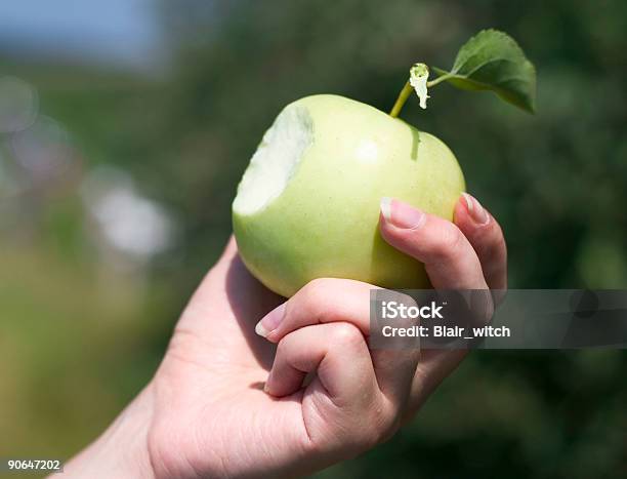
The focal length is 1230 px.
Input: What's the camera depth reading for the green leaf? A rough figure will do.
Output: It's about 39cm away.
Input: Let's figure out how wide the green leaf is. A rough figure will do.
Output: I'd estimate 2cm.
